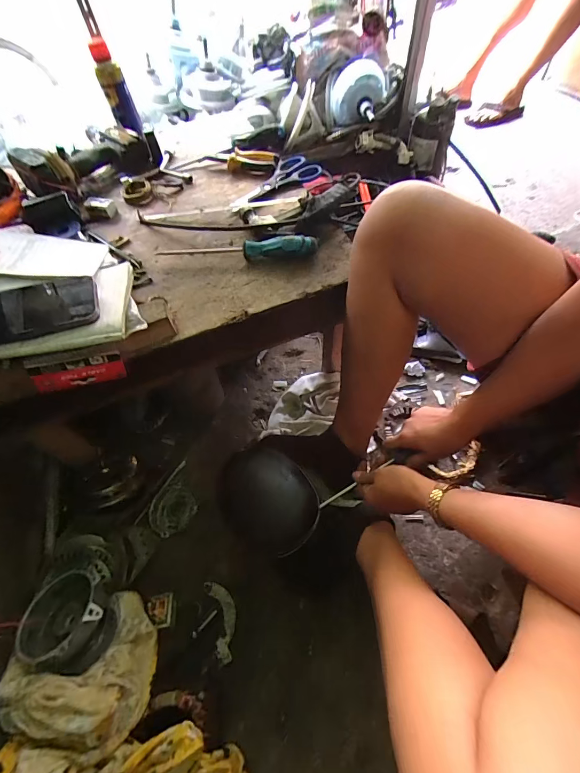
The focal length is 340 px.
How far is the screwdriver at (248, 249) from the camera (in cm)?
52.5
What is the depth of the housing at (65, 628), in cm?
45.8
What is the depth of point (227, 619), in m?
0.554
